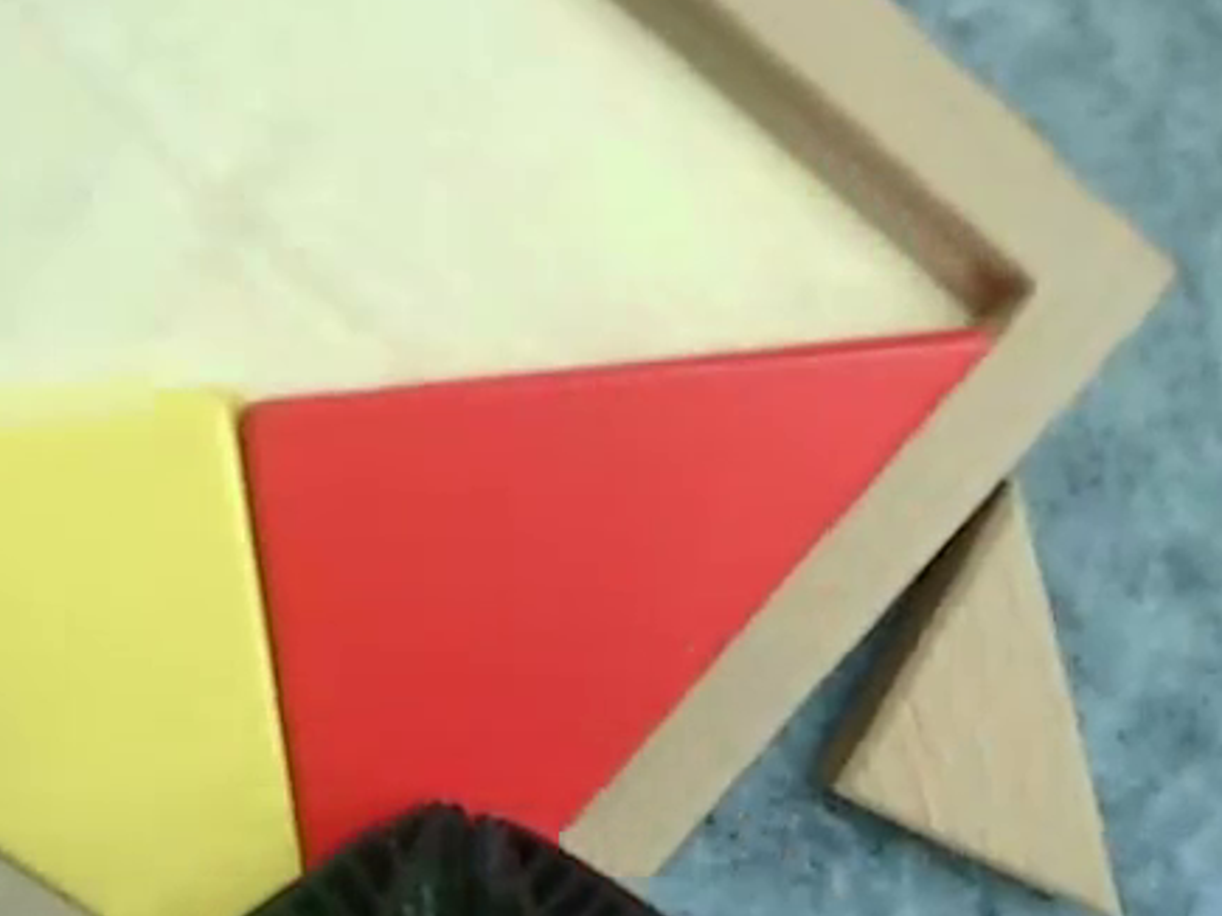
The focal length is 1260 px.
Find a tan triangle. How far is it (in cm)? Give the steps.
Location: (959, 746)
Endpoints: (826, 760), (1072, 700)
Size in the image = sqrt((1072 - 826)^2 + (760 - 700)^2) = 253 px
Real size: about 2.4 cm
Distance = focal length * real size / size in the image = 1260 * 2.4 / 253 = 12.0 cm
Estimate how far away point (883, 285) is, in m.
0.120
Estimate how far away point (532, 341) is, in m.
0.119
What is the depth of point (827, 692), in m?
0.131
